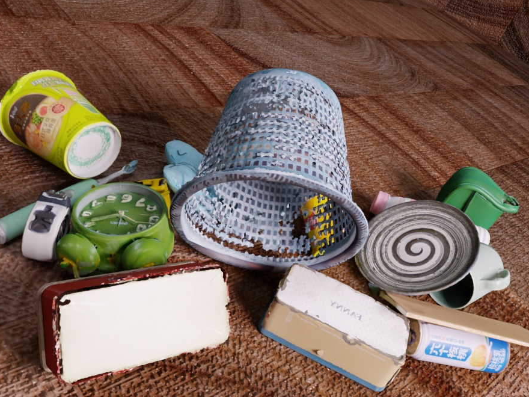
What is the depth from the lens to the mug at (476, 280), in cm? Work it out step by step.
Opposite edges: (441, 306), (496, 251)
Real size across the line of sight ≈ 11.5 cm
Size in pixels = √((496 - 441)² + (306 - 251)²) = 78 px
Focal length ≈ 550 px
Distance from the camera = focal length × real size / size in pixels = 550 × 11.5 / 78 = 81.1 cm
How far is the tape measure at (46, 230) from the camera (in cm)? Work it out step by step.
Opposite edges: (60, 192), (37, 260)
Real size across the line of sight ≈ 7.8 cm
Size in pixels = √((60 - 37)² + (260 - 192)²) = 72 px
Distance from the camera = focal length × real size / size in pixels = 550 × 7.8 / 72 = 59.6 cm
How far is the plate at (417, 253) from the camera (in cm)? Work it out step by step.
Opposite edges: (356, 254), (478, 253)
Real size across the line of sight ≈ 17.7 cm
Size in pixels = √((478 - 356)² + (254 - 253)²) = 122 px
Distance from the camera = focal length × real size / size in pixels = 550 × 17.7 / 122 = 79.8 cm
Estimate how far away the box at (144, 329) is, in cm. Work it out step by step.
Opposite edges: (38, 334), (228, 303)
Real size across the line of sight ≈ 18.4 cm
Size in pixels = √((228 - 38)² + (334 - 303)²) = 193 px
Distance from the camera = focal length × real size / size in pixels = 550 × 18.4 / 193 = 52.4 cm
